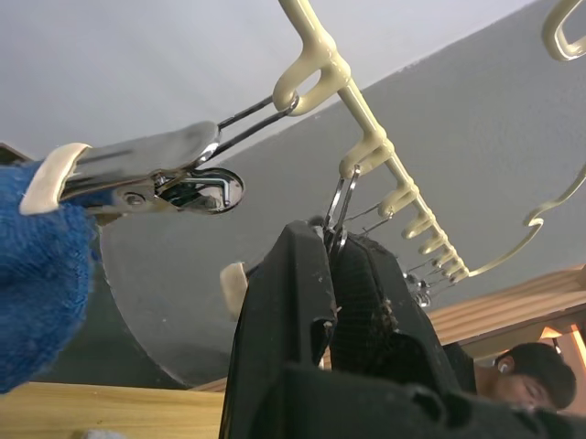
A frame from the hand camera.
What's the depth to the spot at pixel (314, 232)?
0.085 metres, roughly.
What depth would a depth sensor at the camera report for the spot at pixel (557, 116)?
The spot at pixel (557, 116) sits about 0.702 metres away.
What distance is the spot at pixel (29, 135) from the camera at?
Maybe 0.815 metres.
